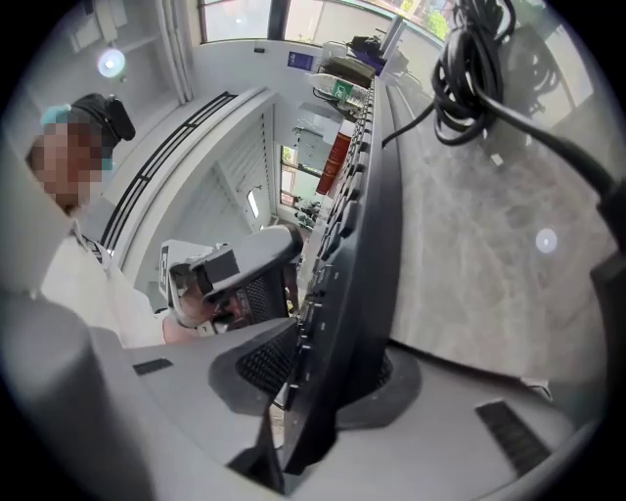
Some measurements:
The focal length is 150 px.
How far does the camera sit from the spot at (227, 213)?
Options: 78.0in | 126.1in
126.1in
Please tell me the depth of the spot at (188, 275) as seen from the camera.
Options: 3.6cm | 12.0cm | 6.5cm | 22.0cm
12.0cm
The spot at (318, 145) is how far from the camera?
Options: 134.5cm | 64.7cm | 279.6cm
279.6cm
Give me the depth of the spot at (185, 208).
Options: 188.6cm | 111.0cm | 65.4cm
188.6cm
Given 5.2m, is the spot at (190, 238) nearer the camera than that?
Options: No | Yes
Yes
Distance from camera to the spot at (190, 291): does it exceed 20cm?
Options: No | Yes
No
